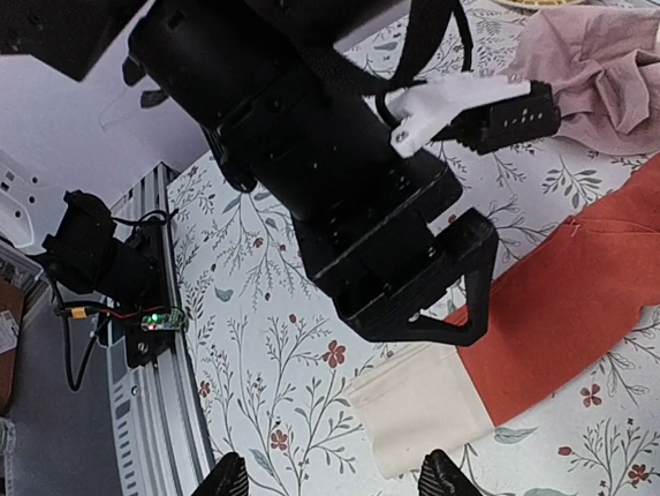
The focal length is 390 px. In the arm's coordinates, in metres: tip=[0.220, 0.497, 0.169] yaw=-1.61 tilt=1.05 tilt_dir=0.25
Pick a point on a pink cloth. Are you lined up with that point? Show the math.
Pink cloth: pixel (604, 58)
Going straight down, the gripper lands at: (445, 470)
Gap right in the image ≈ 0.208 m
Gap up in the image ≈ 0.272 m
Image right, in the arm's axes = (cos(yaw), sin(yaw)) = (cos(-1.61), sin(-1.61)) = (-0.039, -0.999)
Image up, in the arm's axes = (-sin(yaw), cos(yaw)) = (0.999, -0.039)
Move = gap right × image right + gap up × image up = 0.208 × (-0.039, -0.999) + 0.272 × (0.999, -0.039) = (0.264, -0.218) m
New position = tip + move = (0.220, 0.497) + (0.264, -0.218) = (0.484, 0.279) m
Length of the move = √(0.264² + (-0.218)²) = 0.342 m
Lined up (within 0.02 m)? 0.342 ≥ 0.02, so no
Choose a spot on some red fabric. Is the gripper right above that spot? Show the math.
Red fabric: pixel (564, 305)
Going straight down, the gripper lands at: (445, 470)
Gap right in the image ≈ 0.090 m
Gap up in the image ≈ 0.083 m
Image right, in the arm's axes = (cos(yaw), sin(yaw)) = (cos(-1.61), sin(-1.61)) = (-0.039, -0.999)
Image up, in the arm's axes = (-sin(yaw), cos(yaw)) = (0.999, -0.039)
Move = gap right × image right + gap up × image up = 0.090 × (-0.039, -0.999) + 0.083 × (0.999, -0.039) = (0.079, -0.093) m
New position = tip + move = (0.220, 0.497) + (0.079, -0.093) = (0.299, 0.404) m
Length of the move = √(0.079² + (-0.093)²) = 0.122 m
Lined up (within 0.02 m)? 0.122 ≥ 0.02, so no
